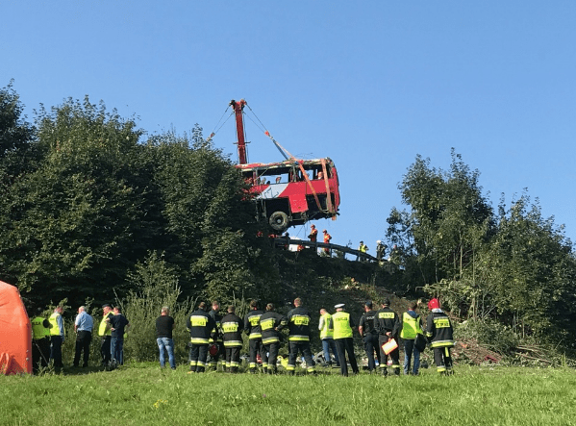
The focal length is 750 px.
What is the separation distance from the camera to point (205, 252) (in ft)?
111

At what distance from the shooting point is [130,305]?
25.6m

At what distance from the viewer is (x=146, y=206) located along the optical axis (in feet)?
118

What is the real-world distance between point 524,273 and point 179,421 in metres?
28.9

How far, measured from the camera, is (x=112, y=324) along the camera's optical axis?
20120mm

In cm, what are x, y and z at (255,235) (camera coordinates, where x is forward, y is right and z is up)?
(3700, -161, -109)

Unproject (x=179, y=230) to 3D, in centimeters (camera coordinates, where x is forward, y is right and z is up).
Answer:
(3545, -513, -82)

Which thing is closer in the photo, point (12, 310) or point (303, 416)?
point (303, 416)

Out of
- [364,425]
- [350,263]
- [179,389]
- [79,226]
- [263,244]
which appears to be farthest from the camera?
[350,263]

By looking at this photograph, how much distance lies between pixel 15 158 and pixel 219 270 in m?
10.7

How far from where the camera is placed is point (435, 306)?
17.8 metres

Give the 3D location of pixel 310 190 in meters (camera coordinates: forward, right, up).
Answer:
(40.97, 1.21, 1.21)

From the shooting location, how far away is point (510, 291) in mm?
37231

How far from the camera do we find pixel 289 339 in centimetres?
1808

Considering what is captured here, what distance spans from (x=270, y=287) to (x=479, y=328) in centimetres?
948

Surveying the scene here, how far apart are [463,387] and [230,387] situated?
4338 millimetres

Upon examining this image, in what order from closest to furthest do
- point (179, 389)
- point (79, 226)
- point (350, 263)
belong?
point (179, 389)
point (79, 226)
point (350, 263)

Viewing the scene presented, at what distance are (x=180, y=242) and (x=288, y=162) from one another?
929 centimetres

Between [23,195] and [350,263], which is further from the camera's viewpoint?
[350,263]

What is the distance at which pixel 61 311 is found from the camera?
1986 cm

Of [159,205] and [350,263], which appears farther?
[350,263]

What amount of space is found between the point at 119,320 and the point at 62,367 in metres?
1.88

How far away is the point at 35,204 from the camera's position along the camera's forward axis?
32146 mm
